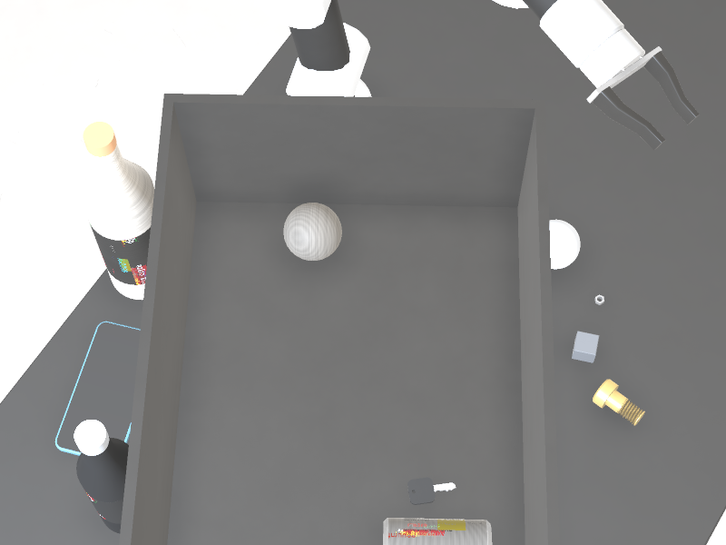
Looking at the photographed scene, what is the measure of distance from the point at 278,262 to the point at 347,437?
228mm

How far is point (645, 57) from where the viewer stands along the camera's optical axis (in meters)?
1.63

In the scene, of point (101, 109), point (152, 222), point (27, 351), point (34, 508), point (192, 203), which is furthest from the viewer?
point (101, 109)

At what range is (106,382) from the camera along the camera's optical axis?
64.32 inches

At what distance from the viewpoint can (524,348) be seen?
5.254 feet

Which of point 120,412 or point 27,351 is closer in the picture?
point 120,412

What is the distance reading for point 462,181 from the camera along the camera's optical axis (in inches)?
66.04

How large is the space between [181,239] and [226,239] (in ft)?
0.33

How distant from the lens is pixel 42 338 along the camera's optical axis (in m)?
2.37

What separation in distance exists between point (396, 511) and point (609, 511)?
22.8 centimetres

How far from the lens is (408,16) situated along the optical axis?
1854 mm

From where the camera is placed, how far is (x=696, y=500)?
1.58m

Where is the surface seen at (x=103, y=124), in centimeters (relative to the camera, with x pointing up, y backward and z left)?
(14.4, -143.7, 25.3)

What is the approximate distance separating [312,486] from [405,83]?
20.70 inches

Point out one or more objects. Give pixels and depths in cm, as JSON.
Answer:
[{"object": "bottle", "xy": [102, 470], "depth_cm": 141.6}]

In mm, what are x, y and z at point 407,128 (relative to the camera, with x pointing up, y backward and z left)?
(154, -1578, -47)

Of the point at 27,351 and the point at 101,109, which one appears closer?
the point at 27,351

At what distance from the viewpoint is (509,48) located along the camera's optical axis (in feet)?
6.01
